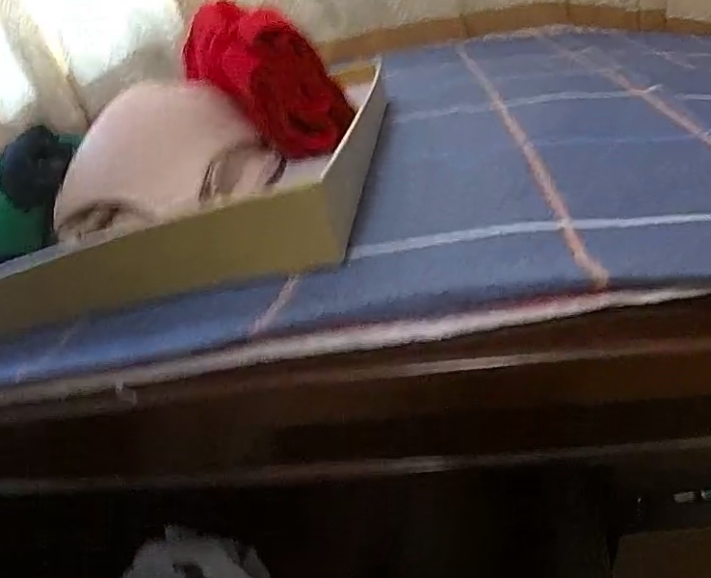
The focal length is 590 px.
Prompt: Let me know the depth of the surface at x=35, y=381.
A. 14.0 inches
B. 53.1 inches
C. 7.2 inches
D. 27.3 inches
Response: C.

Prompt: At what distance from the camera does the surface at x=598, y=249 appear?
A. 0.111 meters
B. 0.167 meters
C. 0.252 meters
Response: B.

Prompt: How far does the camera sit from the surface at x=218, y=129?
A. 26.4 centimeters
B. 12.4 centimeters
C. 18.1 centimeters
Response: A.

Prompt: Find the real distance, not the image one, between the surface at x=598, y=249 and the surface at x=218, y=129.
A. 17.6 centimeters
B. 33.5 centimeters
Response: A.

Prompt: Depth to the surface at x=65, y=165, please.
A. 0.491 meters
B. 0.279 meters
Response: B.

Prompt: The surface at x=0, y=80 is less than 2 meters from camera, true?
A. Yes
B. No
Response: A.

